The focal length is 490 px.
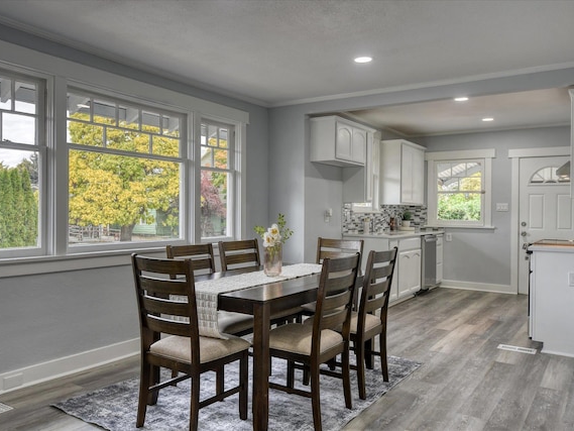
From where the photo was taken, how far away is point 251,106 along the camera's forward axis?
548 cm

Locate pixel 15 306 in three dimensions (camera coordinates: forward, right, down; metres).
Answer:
(3.27, -1.82, 0.61)

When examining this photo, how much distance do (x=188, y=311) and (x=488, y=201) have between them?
245 inches

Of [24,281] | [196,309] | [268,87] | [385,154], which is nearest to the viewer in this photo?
[196,309]

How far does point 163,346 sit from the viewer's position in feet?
8.57

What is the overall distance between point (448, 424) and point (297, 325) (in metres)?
1.01

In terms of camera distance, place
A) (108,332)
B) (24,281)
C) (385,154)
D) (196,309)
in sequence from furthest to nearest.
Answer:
(385,154), (108,332), (24,281), (196,309)

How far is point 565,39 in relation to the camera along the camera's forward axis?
11.4ft

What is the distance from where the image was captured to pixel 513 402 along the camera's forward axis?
10.4 feet

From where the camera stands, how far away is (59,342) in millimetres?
3538

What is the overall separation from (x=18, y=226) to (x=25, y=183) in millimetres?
306

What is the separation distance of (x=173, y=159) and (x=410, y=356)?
2.70 metres

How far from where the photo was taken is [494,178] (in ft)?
24.4

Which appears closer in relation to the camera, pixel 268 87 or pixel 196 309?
pixel 196 309

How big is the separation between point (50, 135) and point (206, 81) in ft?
5.36

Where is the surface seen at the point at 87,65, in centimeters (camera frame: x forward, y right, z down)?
(374, -153, -115)

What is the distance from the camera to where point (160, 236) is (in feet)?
14.7

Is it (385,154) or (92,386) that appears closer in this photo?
(92,386)

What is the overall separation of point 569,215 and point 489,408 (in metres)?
4.79

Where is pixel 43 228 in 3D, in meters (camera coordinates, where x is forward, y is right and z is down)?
(3.49, -1.74, 0.09)

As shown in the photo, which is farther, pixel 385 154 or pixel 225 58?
pixel 385 154

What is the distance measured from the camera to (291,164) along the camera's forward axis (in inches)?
218

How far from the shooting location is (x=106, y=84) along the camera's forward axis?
12.6ft
